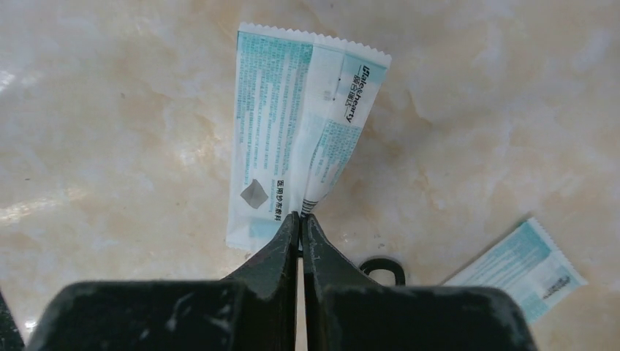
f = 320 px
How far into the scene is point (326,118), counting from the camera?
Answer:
~12.3cm
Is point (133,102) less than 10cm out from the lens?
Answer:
no
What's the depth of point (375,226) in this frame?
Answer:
~20.5cm
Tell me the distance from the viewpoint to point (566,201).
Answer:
~19.8cm
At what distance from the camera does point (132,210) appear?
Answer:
~20.9cm
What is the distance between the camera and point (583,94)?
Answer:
~18.8cm
